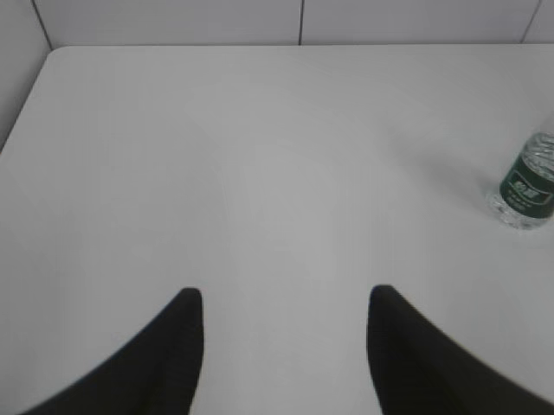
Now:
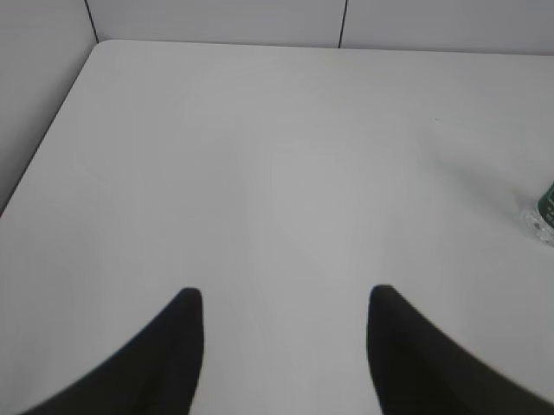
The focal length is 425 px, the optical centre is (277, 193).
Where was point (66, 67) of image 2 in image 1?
[19, 76]
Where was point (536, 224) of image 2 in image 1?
[499, 207]
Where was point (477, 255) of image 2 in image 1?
[446, 242]
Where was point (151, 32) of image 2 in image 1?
[107, 37]
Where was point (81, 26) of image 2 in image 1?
[33, 33]
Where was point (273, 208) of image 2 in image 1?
[246, 209]
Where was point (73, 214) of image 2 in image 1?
[37, 230]
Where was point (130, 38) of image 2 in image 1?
[85, 44]
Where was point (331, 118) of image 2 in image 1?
[296, 115]
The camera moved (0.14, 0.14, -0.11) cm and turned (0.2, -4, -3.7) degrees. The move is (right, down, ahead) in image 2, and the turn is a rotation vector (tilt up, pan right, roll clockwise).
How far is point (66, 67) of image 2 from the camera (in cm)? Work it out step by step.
Same point in image 1: (19, 76)
Lens distortion: small
Without the rotation = (19, 76) rotated by (-0.2, 4, 3.7) degrees = (66, 67)
Shift in x = 66 - 66 = 0 px, too small to triangulate
Depth by eye ≈ 62.4 cm
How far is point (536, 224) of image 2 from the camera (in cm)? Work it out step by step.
Same point in image 1: (499, 207)
Lens distortion: small
Without the rotation = (499, 207) rotated by (-0.2, 4, 3.7) degrees = (537, 225)
Shift in x = 537 - 536 = 1 px, too small to triangulate
Depth by eye ≈ 46.1 cm
